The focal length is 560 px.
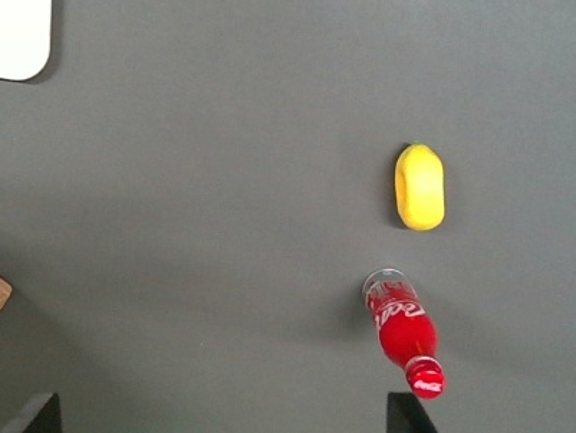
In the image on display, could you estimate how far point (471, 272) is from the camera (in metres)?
0.613

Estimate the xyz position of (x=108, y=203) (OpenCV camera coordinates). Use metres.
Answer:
(-0.191, -0.014, 0.577)

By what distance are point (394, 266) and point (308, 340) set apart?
12.7cm

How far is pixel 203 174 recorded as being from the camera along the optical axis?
573mm

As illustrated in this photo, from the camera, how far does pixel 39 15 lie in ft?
1.717

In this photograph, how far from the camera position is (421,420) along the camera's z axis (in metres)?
0.121

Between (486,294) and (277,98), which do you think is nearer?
(277,98)

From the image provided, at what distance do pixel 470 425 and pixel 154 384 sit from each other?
373 mm

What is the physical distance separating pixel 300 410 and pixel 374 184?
0.915 feet

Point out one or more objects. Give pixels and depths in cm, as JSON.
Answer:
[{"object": "coke bottle", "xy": [405, 337], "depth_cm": 48.4}, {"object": "tray", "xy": [3, 26], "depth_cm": 52.5}]

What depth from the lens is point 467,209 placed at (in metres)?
0.594

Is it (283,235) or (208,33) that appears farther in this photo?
(283,235)

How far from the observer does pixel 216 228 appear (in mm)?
589

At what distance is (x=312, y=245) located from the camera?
59.8 cm

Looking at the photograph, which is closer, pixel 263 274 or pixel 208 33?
pixel 208 33

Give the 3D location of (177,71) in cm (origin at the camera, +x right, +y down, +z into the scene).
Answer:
(-11.1, -14.5, 54.5)

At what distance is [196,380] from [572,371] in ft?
1.413

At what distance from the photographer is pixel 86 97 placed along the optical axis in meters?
0.548
